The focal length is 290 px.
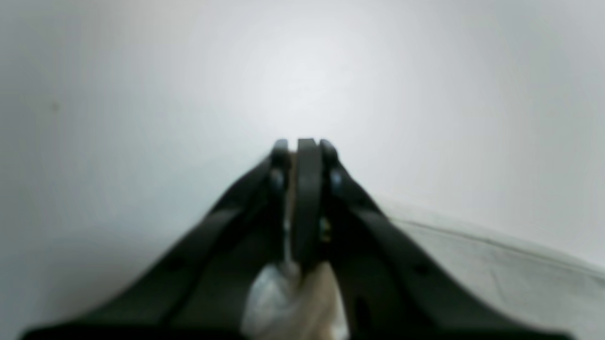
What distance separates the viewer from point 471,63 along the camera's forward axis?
0.140 metres

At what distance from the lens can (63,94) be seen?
10.7 centimetres

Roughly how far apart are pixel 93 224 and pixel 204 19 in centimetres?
9.2

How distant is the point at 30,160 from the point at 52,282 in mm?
45

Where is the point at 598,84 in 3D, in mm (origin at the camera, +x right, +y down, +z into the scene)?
(155, -45, 153)

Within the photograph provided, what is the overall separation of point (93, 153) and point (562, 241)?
21.3 cm

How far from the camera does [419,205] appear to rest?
13.0 cm

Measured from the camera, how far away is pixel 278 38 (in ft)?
0.407

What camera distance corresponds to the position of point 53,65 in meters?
0.107

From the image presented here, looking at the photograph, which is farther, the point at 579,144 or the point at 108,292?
the point at 579,144

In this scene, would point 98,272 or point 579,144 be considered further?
point 579,144

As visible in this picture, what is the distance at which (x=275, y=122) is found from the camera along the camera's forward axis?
0.121 meters

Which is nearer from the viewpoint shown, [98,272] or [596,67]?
[98,272]

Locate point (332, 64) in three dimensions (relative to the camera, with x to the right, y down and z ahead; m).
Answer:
(0.013, -0.046, 0.127)

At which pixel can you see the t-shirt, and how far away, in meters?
(509,280), 0.131 meters

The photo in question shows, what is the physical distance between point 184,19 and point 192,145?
0.052 meters

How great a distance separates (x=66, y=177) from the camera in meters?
0.105

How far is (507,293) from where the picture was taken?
0.130 m
